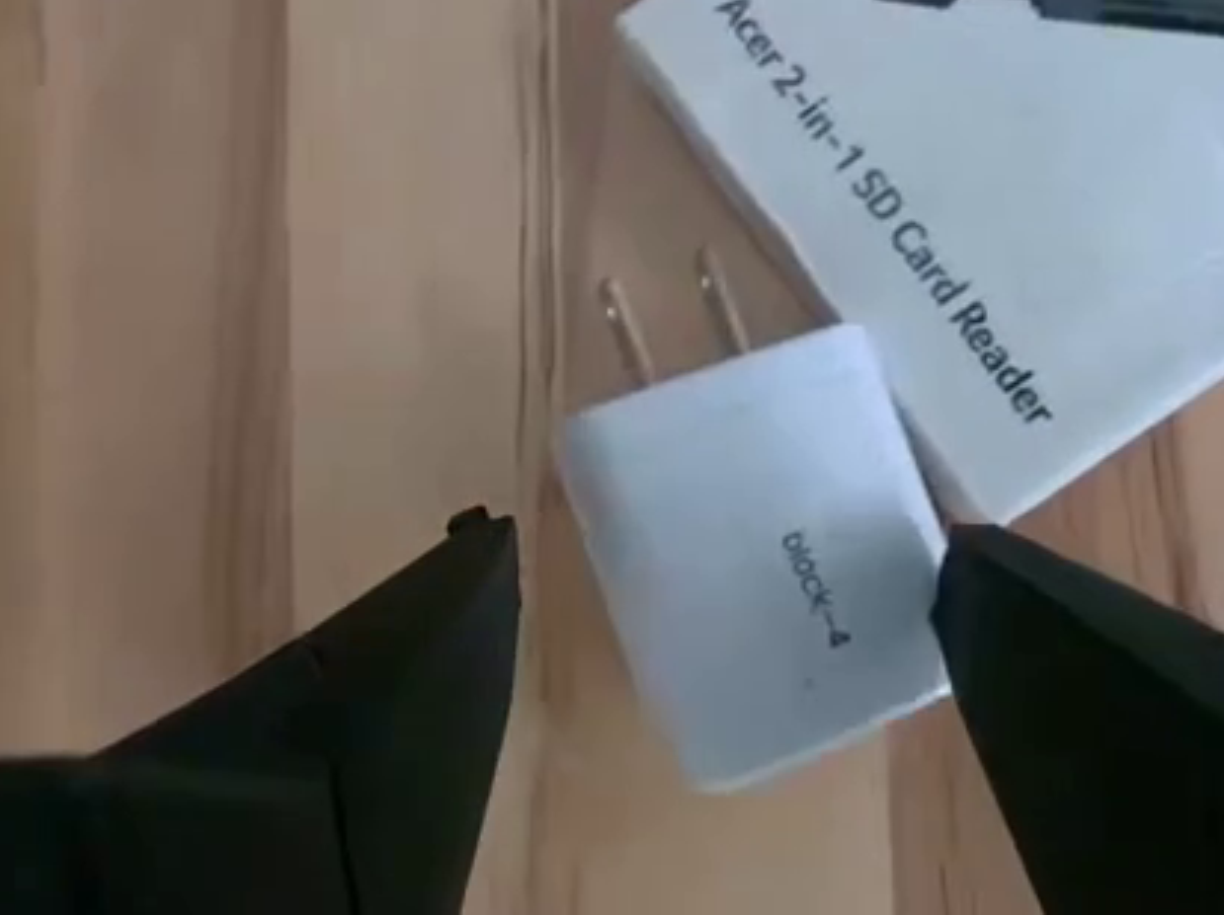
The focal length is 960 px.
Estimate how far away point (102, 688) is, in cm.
14.9
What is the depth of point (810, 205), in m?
0.123
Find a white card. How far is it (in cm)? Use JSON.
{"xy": [1106, 176], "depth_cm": 11.8}
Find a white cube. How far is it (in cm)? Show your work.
Pixel: (754, 555)
Endpoints: (702, 371), (838, 744)
Size in the image = sqrt((838 - 702)^2 + (744 - 371)^2) = 397 px
True size: about 4.5 cm
Distance = focal length * true size / size in the image = 960 * 4.5 / 397 = 10.9 cm
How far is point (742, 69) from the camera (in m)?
0.125
